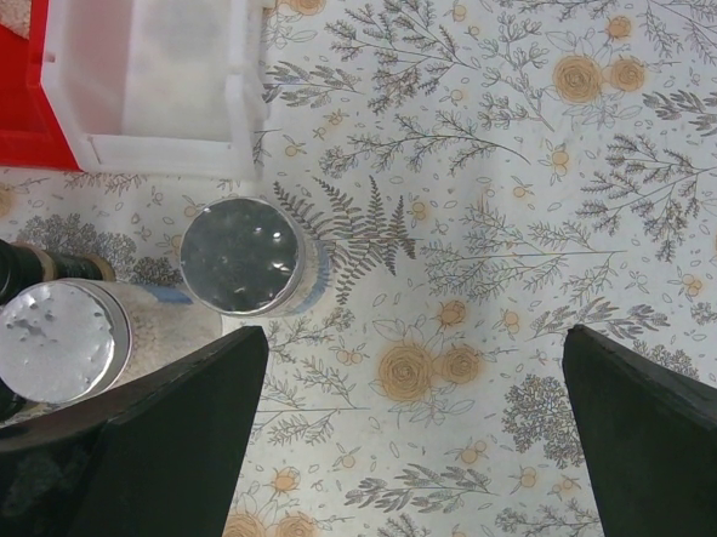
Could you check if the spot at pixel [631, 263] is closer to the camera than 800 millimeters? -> Yes.
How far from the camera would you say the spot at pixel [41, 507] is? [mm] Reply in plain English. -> Around 66 millimeters.
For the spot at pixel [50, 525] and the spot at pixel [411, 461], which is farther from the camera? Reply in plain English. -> The spot at pixel [411, 461] is the farther one.
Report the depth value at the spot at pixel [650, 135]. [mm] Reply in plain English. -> 391 millimeters from the camera.
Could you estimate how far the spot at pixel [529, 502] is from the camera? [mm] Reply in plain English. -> It's 377 millimeters away.
